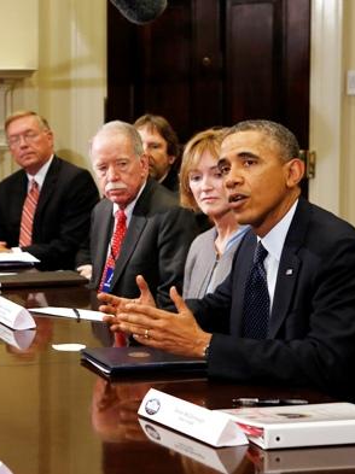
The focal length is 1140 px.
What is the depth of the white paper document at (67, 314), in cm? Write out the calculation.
Edge pixels: (29, 308), (106, 317)
Actual span across the view ≈ 22.2 cm
Span in pixels = √((106 - 29)² + (317 - 308)²) = 78 px
Depth = focal length · actual span / span in pixels = 1140 · 22.2 / 78 = 324.5 cm
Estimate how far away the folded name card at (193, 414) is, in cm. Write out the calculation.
Edge pixels: (140, 403), (248, 441)
Actual span across the view ≈ 19.8 cm
Span in pixels = √((248 - 140)² + (441 - 403)²) = 114 px
Depth = focal length · actual span / span in pixels = 1140 · 19.8 / 114 = 198.0 cm
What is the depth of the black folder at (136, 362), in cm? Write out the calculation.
Edge pixels: (83, 360), (205, 361)
Actual span across the view ≈ 26.3 cm
Span in pixels = √((205 - 83)² + (361 - 360)²) = 122 px
Depth = focal length · actual span / span in pixels = 1140 · 26.3 / 122 = 245.8 cm
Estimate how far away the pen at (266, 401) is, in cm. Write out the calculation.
Edge pixels: (233, 402), (308, 402)
Actual span across the view ≈ 14.2 cm
Span in pixels = 308 - 233 = 75 px
Depth = focal length · actual span / span in pixels = 1140 · 14.2 / 75 = 215.8 cm
